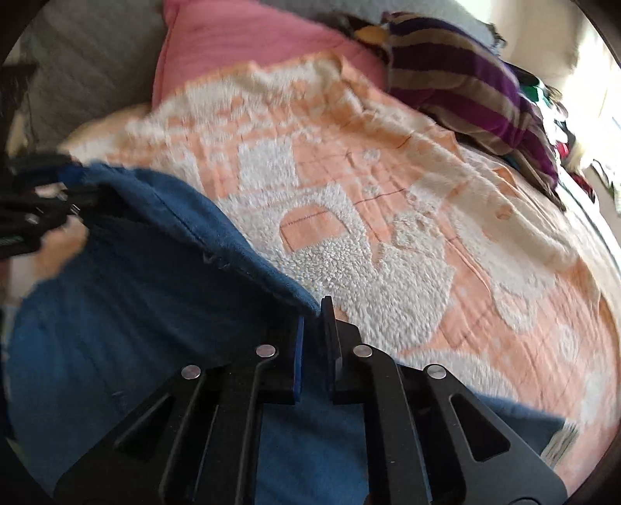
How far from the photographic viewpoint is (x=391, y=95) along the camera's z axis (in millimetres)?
356

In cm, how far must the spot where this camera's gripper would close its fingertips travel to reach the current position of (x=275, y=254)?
7.0

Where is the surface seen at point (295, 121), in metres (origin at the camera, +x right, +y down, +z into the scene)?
(-0.021, -0.189, 0.324)

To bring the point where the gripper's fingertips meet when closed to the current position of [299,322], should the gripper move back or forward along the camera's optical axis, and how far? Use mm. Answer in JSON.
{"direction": "back", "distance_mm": 34}

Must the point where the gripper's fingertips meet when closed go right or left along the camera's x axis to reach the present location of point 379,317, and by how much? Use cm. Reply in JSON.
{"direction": "right", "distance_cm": 4.9}

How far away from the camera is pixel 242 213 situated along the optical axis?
0.21 meters

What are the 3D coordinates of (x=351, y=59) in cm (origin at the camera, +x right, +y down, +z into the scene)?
(8.2, -36.8, 35.6)

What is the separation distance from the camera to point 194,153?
249 mm

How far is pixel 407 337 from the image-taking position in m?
0.15

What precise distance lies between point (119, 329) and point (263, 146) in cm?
25.3

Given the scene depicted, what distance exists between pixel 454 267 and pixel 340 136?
230 mm

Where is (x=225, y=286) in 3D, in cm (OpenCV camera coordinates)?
(-5.0, 2.3, 13.4)

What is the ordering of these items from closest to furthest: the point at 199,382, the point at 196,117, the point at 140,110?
1. the point at 199,382
2. the point at 196,117
3. the point at 140,110

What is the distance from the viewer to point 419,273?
0.622 ft

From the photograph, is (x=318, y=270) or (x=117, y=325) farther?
(x=318, y=270)

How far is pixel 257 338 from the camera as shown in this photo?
124 mm

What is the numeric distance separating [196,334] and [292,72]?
1.232 feet

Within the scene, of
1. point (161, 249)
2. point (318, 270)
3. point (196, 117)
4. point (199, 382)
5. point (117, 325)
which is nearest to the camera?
point (199, 382)

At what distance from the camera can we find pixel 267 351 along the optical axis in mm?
75

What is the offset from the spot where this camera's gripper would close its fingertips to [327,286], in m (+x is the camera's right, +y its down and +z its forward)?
(0.012, -0.008, 0.045)

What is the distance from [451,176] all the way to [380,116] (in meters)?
0.14

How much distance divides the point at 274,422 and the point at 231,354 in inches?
1.80

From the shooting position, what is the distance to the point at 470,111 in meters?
0.32

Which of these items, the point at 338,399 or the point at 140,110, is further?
the point at 140,110

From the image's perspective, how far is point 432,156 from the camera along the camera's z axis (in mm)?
275

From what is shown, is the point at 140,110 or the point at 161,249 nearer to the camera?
the point at 161,249

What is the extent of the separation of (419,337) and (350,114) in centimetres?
31.5
